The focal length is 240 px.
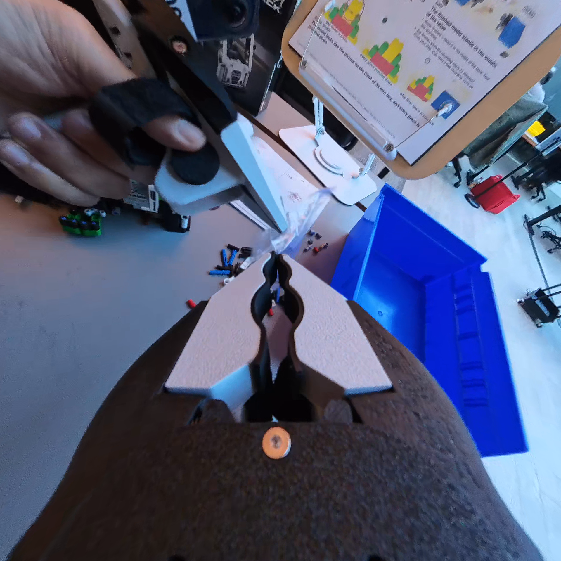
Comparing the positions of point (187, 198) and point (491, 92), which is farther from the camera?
point (491, 92)

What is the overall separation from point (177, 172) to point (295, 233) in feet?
0.242

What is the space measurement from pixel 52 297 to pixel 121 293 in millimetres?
51

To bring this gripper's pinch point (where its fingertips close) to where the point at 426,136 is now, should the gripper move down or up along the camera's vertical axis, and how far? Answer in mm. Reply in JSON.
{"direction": "up", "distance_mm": 201}

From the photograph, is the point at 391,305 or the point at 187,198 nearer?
the point at 187,198

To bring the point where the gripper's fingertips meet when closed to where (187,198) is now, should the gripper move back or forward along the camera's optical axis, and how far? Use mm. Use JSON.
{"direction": "back", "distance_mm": 23}

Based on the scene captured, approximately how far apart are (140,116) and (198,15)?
0.104 meters

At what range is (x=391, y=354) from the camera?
7.3 centimetres

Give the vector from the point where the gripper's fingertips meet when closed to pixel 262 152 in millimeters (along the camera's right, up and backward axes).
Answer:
(-32, 220, -281)

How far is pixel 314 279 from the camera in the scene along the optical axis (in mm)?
109

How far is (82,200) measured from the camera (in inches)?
5.45

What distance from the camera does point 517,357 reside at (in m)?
1.818

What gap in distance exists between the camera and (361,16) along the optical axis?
1.144ft

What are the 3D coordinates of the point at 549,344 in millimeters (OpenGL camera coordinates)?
(2411, -576, -2112)

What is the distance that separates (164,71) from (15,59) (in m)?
0.058

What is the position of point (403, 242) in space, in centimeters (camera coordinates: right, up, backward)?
(21.6, 6.7, -41.4)

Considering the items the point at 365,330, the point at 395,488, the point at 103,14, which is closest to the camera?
the point at 395,488

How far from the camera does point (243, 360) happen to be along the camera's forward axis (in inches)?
2.80

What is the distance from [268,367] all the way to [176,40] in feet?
0.749

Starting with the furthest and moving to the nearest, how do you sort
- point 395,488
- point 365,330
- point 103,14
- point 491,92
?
point 491,92
point 103,14
point 365,330
point 395,488

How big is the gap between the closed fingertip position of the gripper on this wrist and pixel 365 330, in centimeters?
8.3

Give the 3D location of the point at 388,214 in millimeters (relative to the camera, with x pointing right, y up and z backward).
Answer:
(179, 110, -390)

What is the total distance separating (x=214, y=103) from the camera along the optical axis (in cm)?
11.8

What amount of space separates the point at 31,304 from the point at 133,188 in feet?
0.448

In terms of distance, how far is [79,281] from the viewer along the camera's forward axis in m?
0.228

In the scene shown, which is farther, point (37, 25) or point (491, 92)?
point (491, 92)

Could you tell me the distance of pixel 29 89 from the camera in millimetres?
108
